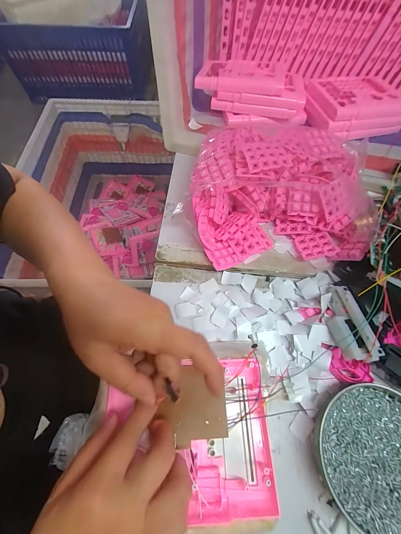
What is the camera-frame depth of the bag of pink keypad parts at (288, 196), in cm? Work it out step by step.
Edges: (191, 205), (373, 205)
Real size across the line of sight ≈ 27.6 cm
Apparent size = 373 − 191 = 182 px
Focal length ≈ 230 px
Distance from the camera = focal length × real size ÷ apparent size = 230 × 27.6 ÷ 182 = 34.9 cm
